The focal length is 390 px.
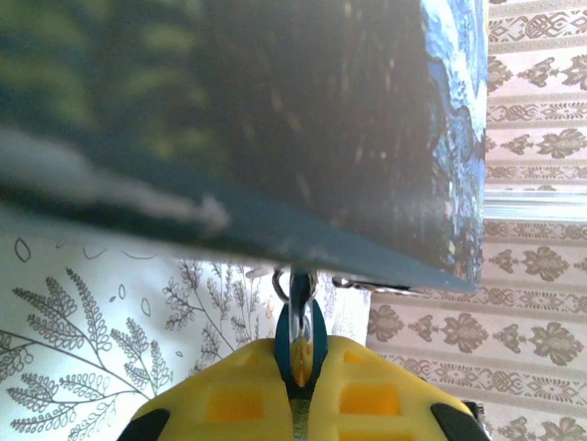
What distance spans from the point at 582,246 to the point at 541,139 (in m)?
0.22

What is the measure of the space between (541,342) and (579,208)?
10.22 inches

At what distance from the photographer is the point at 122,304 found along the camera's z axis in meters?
0.12

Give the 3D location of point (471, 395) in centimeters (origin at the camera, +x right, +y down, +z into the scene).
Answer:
(27.8, 27.2, 60.1)

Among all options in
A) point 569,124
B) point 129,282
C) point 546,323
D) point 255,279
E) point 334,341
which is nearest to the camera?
point 334,341

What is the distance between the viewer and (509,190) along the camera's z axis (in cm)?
72.1

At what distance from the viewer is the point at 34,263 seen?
90 mm

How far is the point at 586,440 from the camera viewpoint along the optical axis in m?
0.54

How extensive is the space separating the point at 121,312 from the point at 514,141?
669 mm

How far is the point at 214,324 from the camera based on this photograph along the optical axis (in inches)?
6.73

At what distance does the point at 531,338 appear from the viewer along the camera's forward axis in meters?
0.62

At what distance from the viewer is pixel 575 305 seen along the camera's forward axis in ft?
2.07

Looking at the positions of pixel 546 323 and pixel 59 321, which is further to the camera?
pixel 546 323

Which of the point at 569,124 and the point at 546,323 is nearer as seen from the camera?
the point at 569,124

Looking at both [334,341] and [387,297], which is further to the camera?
[387,297]

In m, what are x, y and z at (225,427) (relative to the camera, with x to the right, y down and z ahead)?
(-0.010, 0.031, 0.059)

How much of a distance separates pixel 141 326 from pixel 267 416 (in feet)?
0.26

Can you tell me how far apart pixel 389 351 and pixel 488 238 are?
28.8cm

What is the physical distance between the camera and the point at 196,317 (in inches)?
6.16

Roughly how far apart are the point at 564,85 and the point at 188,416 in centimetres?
63.8

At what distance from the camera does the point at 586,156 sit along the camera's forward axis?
0.61 m

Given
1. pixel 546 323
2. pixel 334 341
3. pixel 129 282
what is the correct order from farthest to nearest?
1. pixel 546 323
2. pixel 129 282
3. pixel 334 341

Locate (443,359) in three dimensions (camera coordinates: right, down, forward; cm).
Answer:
(24.8, 22.9, 63.9)
